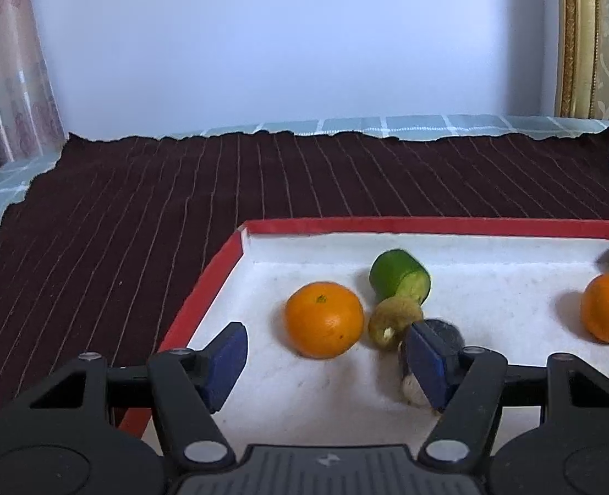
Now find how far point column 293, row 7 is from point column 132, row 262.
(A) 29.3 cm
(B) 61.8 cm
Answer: B
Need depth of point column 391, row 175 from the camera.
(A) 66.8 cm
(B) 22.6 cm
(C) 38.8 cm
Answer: C
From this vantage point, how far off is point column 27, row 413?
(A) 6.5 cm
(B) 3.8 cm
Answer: A
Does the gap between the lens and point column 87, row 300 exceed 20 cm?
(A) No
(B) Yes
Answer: B
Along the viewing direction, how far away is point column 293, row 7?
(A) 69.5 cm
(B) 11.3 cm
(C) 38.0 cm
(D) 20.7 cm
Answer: A
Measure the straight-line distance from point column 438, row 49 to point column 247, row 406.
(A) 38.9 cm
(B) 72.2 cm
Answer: B
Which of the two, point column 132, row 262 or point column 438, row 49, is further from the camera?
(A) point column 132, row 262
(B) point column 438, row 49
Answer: B
